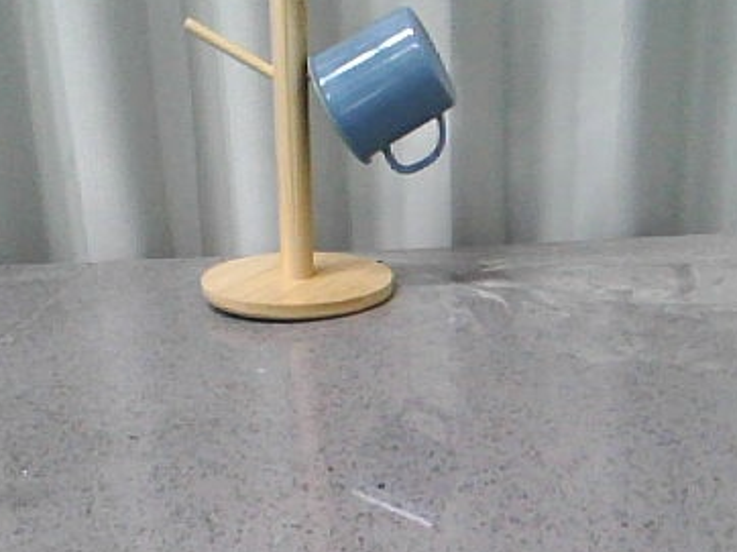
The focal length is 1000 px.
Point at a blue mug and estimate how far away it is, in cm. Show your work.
Pixel: (383, 84)
Endpoints: (338, 128), (445, 69)
Apparent size = sqrt((445 - 338)^2 + (128 - 69)^2) = 122 px
Actual size: about 7.1 cm
Depth = focal length * actual size / apparent size = 1000 * 7.1 / 122 = 58.2 cm
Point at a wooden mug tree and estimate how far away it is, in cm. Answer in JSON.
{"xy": [292, 286], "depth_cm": 63.8}
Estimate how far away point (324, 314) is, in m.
0.609
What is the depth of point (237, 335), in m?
0.590
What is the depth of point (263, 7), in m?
0.715
